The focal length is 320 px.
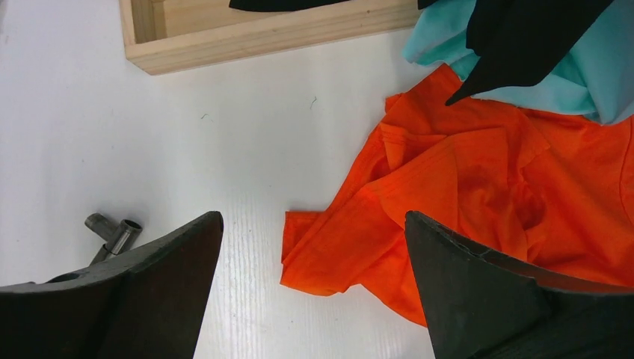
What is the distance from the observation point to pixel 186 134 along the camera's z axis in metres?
0.399

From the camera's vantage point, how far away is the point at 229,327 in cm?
37.6

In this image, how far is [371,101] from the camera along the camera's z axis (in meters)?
0.384

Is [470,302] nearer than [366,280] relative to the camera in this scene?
Yes

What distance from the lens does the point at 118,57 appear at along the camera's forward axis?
1.361 ft

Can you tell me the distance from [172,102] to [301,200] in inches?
8.05

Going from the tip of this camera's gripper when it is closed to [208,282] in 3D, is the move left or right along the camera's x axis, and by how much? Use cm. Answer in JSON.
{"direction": "left", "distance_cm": 4.1}

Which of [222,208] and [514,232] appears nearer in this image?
[514,232]

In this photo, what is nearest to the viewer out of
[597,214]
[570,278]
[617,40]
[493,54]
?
[570,278]

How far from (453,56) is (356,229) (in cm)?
22.2

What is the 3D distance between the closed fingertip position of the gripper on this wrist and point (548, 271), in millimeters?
92

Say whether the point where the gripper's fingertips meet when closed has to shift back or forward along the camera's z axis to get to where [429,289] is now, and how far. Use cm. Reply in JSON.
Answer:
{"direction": "back", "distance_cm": 3.2}

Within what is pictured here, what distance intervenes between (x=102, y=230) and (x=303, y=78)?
0.983 ft

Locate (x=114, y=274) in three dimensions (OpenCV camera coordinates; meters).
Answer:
(-0.048, 0.022, 0.077)

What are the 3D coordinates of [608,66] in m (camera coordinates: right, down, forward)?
(0.268, -0.105, 0.294)

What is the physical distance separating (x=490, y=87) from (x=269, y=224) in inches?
10.37

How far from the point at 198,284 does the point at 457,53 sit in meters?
0.362

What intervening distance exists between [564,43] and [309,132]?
248 mm

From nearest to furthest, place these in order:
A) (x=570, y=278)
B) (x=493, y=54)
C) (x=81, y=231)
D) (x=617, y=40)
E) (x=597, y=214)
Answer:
(x=570, y=278) → (x=493, y=54) → (x=617, y=40) → (x=597, y=214) → (x=81, y=231)

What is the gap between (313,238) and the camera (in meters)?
0.355

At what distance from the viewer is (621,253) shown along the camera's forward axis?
322mm

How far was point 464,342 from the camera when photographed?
91 millimetres

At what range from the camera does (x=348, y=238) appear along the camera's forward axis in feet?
1.146

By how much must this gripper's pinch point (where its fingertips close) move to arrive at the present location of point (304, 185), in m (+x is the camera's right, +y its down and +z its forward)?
(-0.011, -0.011, 0.233)

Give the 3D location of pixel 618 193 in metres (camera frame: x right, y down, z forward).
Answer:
(0.324, 0.014, 0.342)

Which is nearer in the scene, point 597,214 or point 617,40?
point 617,40

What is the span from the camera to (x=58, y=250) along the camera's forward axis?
1.311ft
